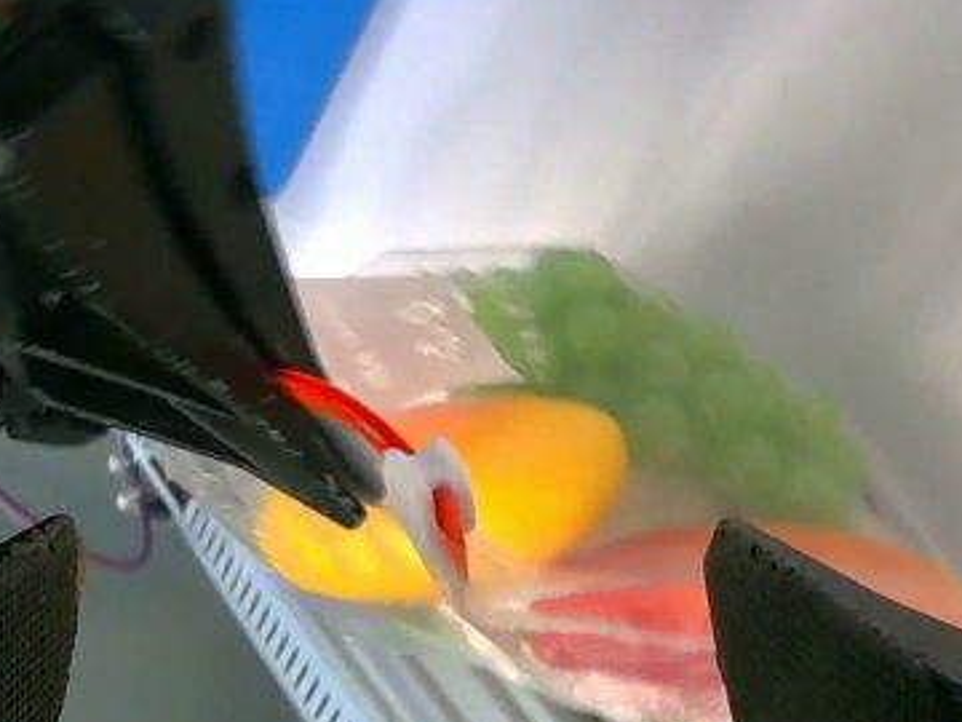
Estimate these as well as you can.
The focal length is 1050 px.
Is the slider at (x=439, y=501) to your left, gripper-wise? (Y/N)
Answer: N
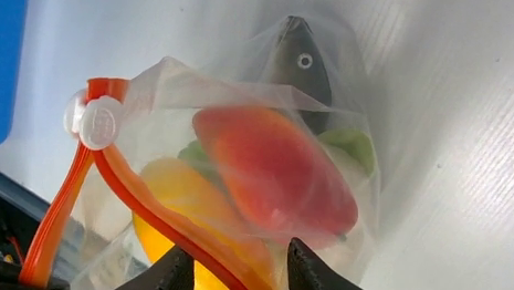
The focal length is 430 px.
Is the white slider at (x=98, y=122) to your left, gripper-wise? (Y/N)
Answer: Y
